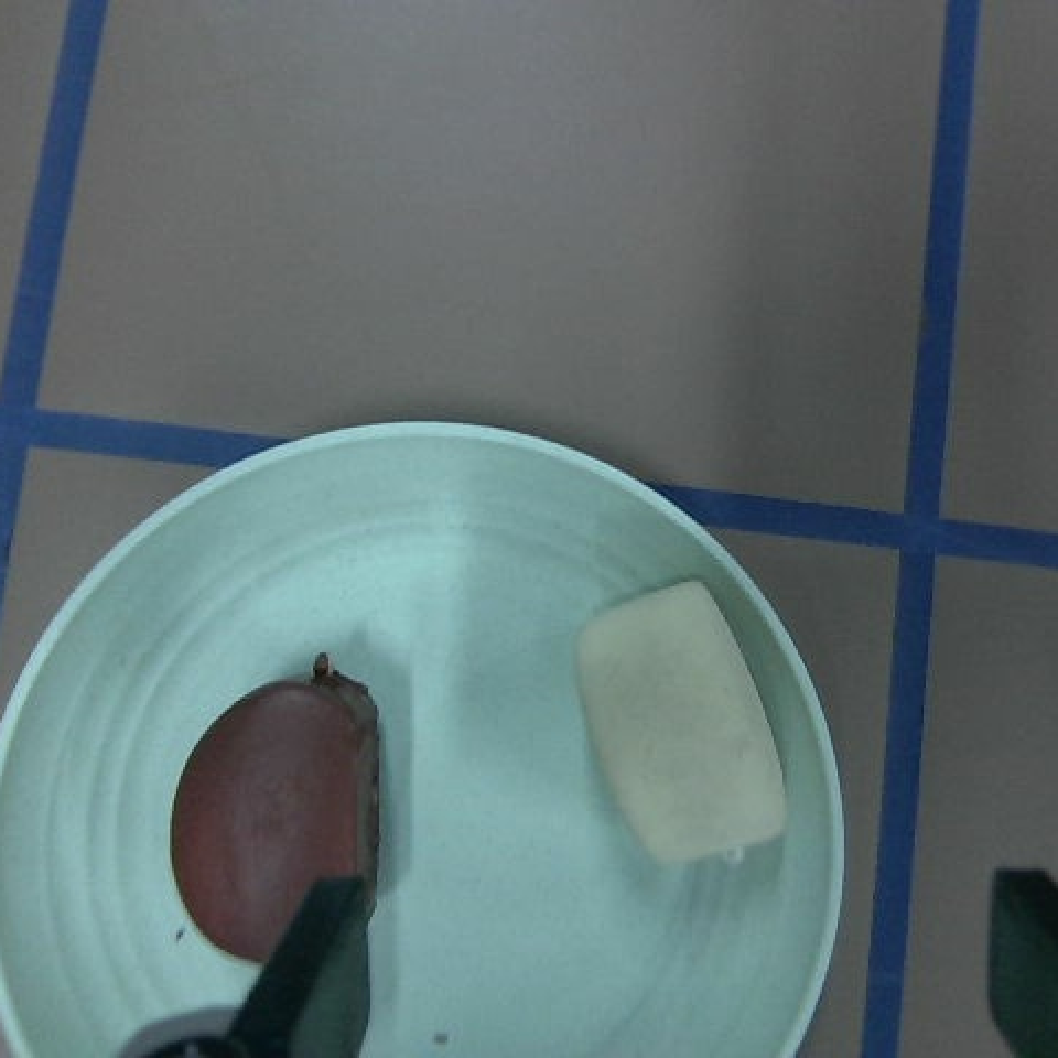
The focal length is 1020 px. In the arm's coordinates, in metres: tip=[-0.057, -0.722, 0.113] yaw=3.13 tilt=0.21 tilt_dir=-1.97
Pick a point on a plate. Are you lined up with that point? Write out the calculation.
Plate: at (441, 556)
Where the gripper would land: (622, 812)
Error right in the image ≈ -0.043 m
Error up in the image ≈ 0.061 m
Image right, in the arm's axes = (cos(yaw), sin(yaw)) = (cos(3.13), sin(3.13)) = (-1.000, 0.012)
Image up, in the arm's axes = (-sin(yaw), cos(yaw)) = (-0.012, -1.000)
Move = error right * image right + error up * image up = -0.043 * (-1.000, 0.012) + 0.061 * (-0.012, -1.000) = (0.042, -0.062) m
New position = tip + move = (-0.057, -0.722) + (0.042, -0.062) = (-0.015, -0.784) m
Distance to move = sqrt(0.042^2 + (-0.062)^2) = 0.075 m
Lined up (within 0.02 m)? 0.075 >= 0.02, so no
